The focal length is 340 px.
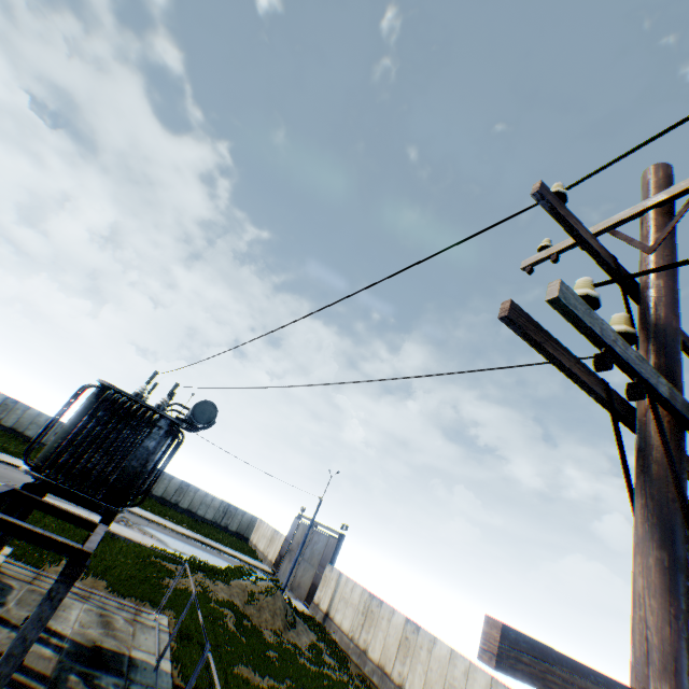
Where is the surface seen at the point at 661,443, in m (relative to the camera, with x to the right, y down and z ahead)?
(1.65, 0.51, 1.79)

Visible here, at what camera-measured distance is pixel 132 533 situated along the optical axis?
24672 mm

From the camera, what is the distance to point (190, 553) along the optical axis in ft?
91.4

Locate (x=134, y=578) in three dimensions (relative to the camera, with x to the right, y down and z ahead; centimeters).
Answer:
(-981, 1092, 1606)

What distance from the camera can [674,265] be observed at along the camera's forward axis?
56.3 inches

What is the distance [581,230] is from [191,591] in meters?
22.8

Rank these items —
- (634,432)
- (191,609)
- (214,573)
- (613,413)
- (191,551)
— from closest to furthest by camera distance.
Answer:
(613,413) → (634,432) → (191,609) → (214,573) → (191,551)

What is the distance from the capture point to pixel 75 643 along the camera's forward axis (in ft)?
34.0

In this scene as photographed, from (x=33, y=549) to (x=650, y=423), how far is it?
21.9 meters

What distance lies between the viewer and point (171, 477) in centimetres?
4544

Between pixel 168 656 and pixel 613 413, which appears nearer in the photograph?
pixel 613 413

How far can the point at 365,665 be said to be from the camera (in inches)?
809

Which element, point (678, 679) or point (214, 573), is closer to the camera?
point (678, 679)

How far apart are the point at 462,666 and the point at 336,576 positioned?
1333 centimetres

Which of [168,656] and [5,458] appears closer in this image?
[168,656]

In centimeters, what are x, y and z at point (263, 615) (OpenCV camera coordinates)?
(-476, 1585, 2017)

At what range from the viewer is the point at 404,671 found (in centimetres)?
1844

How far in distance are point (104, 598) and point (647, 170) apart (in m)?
20.1

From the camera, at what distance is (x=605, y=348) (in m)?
1.70

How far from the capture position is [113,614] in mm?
12969

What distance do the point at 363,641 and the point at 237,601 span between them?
28.1ft

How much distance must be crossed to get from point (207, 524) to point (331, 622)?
87.2 feet

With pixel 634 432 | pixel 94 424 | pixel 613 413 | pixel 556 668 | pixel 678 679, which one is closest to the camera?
pixel 556 668
